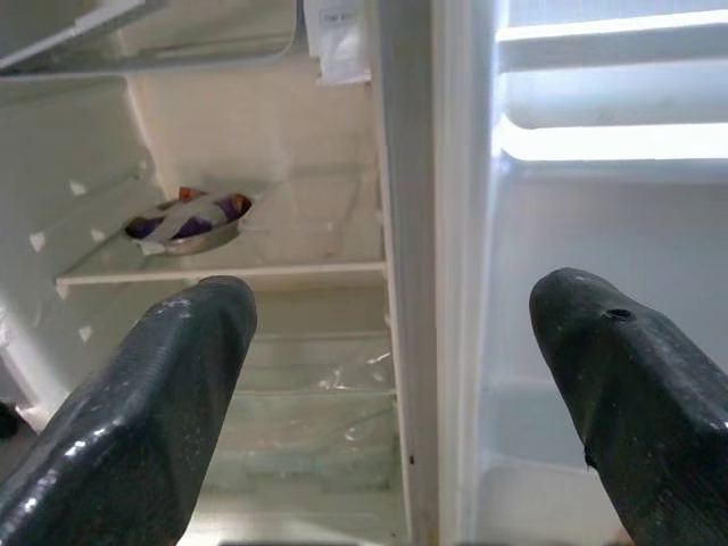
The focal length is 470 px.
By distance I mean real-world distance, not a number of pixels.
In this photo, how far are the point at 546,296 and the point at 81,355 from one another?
596 millimetres

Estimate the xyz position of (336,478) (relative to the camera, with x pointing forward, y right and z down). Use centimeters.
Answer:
(66.7, -4.6, 30.0)

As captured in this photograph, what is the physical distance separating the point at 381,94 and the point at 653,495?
0.234 m

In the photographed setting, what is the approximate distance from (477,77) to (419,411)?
299mm

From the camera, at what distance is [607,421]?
75 mm

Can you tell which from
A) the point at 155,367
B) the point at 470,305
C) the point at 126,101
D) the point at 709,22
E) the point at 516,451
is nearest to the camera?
the point at 155,367

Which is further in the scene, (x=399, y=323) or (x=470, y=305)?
(x=399, y=323)

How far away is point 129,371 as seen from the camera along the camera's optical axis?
0.202ft

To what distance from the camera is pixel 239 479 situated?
2.238ft

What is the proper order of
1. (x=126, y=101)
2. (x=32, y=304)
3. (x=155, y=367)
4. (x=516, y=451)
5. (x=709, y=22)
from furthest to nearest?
1. (x=126, y=101)
2. (x=32, y=304)
3. (x=516, y=451)
4. (x=709, y=22)
5. (x=155, y=367)

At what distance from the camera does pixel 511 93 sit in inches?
7.29

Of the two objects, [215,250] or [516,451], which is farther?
[215,250]

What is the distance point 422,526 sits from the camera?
1.626 feet

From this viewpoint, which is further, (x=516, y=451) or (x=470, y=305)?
(x=516, y=451)

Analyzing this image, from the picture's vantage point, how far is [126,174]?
644 mm

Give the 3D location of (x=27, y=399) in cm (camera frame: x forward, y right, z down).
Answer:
(49.2, -36.7, 13.7)

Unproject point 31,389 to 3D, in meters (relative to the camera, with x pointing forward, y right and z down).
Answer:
(0.489, -0.361, 0.125)

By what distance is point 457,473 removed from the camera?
12.10 inches

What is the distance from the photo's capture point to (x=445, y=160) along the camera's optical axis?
198mm

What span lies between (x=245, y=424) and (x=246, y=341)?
586mm

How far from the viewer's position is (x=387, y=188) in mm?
286

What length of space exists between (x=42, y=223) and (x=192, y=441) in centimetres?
55.3

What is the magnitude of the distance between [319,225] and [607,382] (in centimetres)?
42.4
